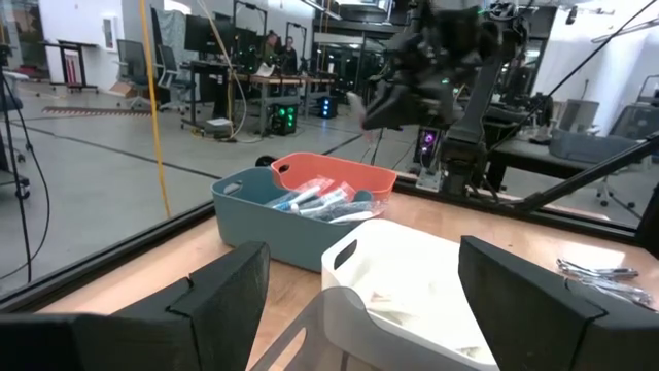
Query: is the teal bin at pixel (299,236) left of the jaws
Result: Yes.
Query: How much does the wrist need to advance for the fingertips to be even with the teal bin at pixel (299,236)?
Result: 9.9 inches.
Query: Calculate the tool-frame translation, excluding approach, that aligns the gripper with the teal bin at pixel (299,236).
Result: Left 2.0 inches and down 5.1 inches.
